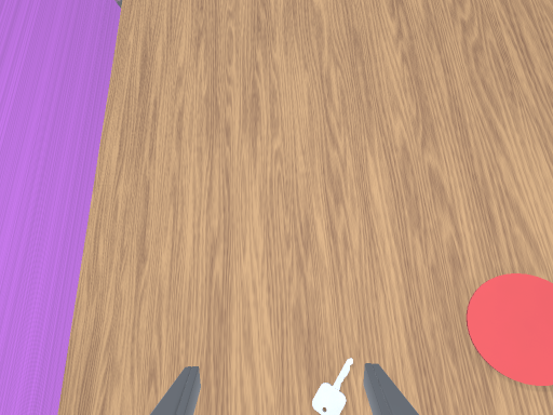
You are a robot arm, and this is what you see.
The key at pixel (332,395) — depth?
A. 21.4 cm
B. 14.6 cm
C. 31.4 cm
C
Do you think the point at (22,178) or the coaster at pixel (514,326) is closer to the camera?
A. the coaster at pixel (514,326)
B. the point at (22,178)
A
Give the 3D distance separating the point at (36,259) and the point at (22,178).
A. 14.2 cm
B. 23.7 cm
C. 8.5 cm
A
Camera distance of the point at (36,259)?
A. 112.7 cm
B. 59.0 cm
B
does the point at (36,36) sit closer to the lens than the point at (402,356) does
A. Yes
B. No
B
Could you estimate how far the point at (153,403) is from the camera?
A. 35.6 cm
B. 9.0 cm
C. 17.8 cm
D. 70.9 cm
A
What's the distance from my viewpoint to the point at (381,162)?
A. 291.7 cm
B. 147.6 cm
C. 74.7 cm
D. 37.8 cm
D
